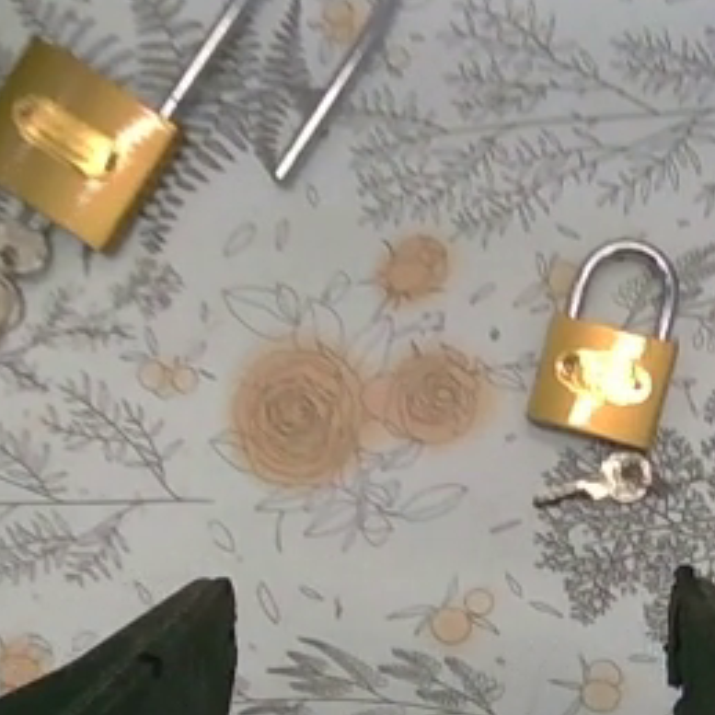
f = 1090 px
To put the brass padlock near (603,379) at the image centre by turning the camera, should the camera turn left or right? Right
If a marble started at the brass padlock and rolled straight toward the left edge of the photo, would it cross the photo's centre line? Yes
